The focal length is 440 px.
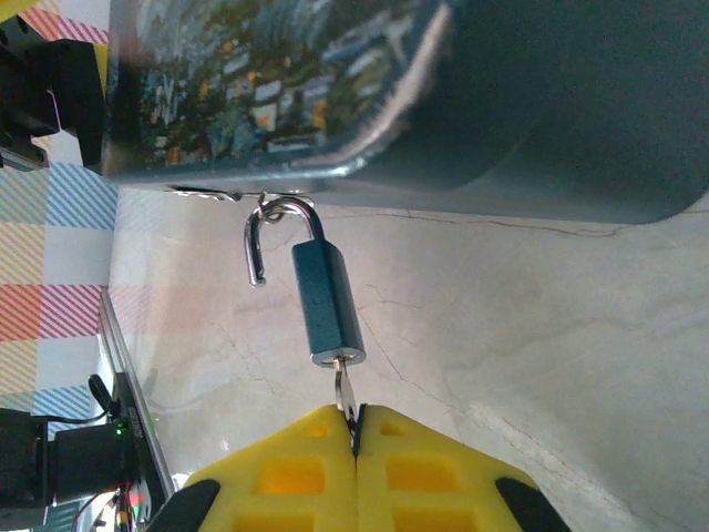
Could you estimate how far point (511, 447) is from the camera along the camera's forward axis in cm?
10.6

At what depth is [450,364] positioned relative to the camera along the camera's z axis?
0.122m

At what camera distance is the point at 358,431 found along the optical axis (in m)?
0.079

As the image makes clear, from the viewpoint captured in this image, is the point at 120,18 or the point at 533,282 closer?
the point at 533,282

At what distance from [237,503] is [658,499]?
78 mm

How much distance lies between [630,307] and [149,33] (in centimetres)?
12.5

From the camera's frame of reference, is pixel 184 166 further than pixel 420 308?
No

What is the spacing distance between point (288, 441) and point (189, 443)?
0.854ft

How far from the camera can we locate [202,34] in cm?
7.7

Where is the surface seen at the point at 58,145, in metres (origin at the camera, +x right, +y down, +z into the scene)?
(-0.378, -0.158, 0.559)

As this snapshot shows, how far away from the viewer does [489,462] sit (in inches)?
2.67

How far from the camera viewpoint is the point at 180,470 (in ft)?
1.033

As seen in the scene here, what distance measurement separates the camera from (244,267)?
237mm

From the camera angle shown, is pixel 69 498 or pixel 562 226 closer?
pixel 562 226

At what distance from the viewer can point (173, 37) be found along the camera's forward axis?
0.090 meters

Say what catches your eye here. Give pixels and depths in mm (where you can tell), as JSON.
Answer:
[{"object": "painted tin", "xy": [332, 78]}, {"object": "thin silvery key", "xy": [347, 390]}, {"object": "small blue padlock", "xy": [327, 305], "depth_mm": 92}]

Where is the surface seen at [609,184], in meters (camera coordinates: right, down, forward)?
(0.038, -0.012, 0.062)
